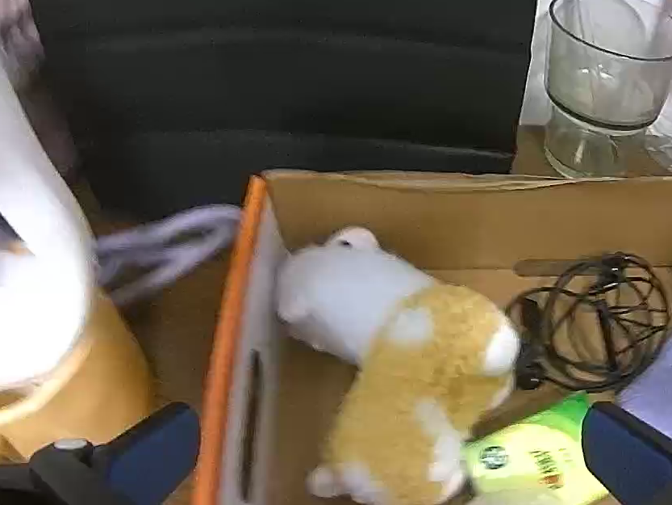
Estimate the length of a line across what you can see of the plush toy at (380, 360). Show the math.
Actual size ≈ 10.6 cm
Edge pixels: (313, 492), (425, 273)
Apparent size = √((425 − 313)² + (492 − 273)²) = 246 px
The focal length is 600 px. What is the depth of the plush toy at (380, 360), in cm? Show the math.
Distance from the camera = focal length × actual size ÷ apparent size = 600 × 10.6 ÷ 246 = 25.9 cm
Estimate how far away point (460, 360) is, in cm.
23.6
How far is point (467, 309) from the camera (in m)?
0.249
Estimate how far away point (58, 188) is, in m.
0.183
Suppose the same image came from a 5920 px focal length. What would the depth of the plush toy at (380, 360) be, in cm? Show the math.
Distance from the camera = focal length × actual size ÷ apparent size = 5920 × 10.6 ÷ 246 = 255.1 cm
